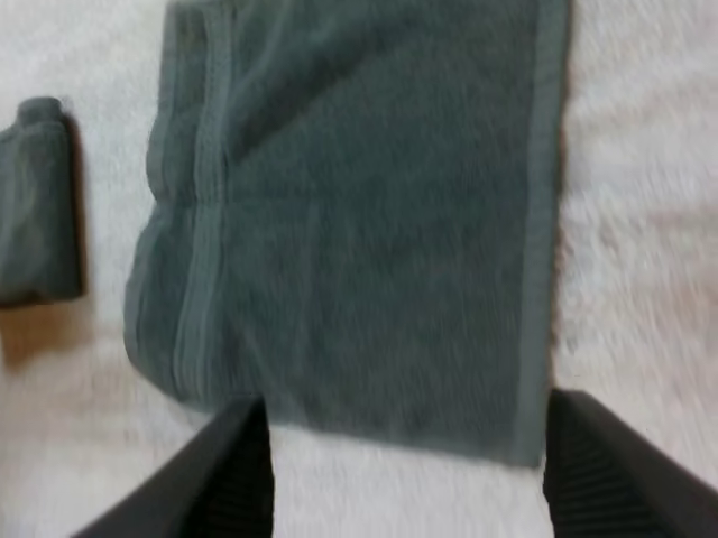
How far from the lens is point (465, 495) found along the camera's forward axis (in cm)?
35.3

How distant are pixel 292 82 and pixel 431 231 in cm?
13.8

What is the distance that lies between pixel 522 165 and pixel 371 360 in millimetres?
134

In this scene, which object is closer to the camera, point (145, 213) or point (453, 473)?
point (453, 473)

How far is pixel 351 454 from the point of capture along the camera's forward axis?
0.39m

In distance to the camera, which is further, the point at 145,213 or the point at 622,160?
the point at 145,213

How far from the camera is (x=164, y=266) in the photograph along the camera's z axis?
18.88 inches

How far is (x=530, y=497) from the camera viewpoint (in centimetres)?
33.5

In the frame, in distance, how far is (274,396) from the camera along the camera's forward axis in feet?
1.38

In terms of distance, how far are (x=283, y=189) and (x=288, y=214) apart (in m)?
0.02

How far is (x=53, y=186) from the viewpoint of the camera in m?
0.52

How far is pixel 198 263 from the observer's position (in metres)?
0.47

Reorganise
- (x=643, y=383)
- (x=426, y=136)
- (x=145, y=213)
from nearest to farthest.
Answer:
1. (x=643, y=383)
2. (x=426, y=136)
3. (x=145, y=213)

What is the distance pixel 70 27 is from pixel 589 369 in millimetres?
485

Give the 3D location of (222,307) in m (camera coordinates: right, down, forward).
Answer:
(-0.094, 0.018, 0.444)

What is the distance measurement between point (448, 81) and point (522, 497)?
217mm

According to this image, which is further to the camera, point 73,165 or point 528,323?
point 73,165

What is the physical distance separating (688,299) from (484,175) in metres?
0.11

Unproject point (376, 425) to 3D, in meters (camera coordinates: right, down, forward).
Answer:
(0.005, 0.082, 0.383)

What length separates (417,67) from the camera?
376 mm

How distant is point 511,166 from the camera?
34.5 centimetres

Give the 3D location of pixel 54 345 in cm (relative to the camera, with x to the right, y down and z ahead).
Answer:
(-25.1, 5.3, 55.4)

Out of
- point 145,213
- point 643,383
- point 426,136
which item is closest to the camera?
point 643,383
